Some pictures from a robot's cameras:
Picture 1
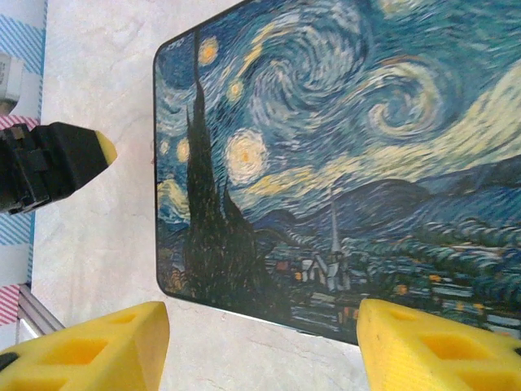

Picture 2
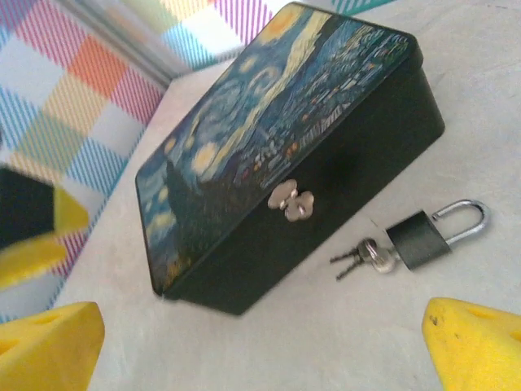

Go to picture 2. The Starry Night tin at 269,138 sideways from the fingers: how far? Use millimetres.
6 mm to the right.
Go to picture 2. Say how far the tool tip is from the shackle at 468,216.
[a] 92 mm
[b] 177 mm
[b] 177 mm
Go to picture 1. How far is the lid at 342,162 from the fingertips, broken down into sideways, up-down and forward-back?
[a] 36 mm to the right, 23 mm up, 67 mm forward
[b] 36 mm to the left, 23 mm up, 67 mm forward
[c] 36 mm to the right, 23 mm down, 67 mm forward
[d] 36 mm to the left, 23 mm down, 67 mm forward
[a] 36 mm to the right, 23 mm up, 67 mm forward
